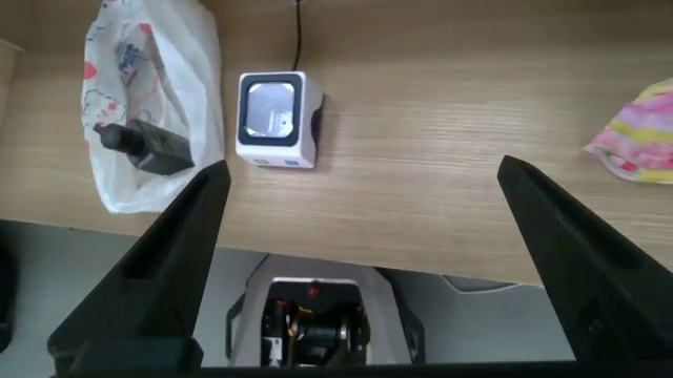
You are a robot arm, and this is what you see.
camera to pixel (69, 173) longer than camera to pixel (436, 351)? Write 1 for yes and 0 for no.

0

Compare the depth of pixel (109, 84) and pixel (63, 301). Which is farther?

pixel (63, 301)

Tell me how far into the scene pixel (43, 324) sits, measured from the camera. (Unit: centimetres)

143.7

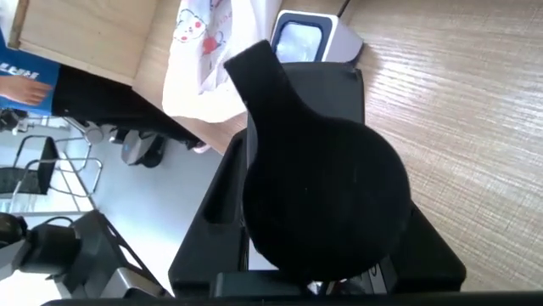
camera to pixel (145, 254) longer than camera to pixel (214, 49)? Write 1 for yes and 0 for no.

1

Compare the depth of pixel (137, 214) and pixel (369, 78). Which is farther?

pixel (137, 214)

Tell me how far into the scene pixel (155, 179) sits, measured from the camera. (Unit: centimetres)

200.5

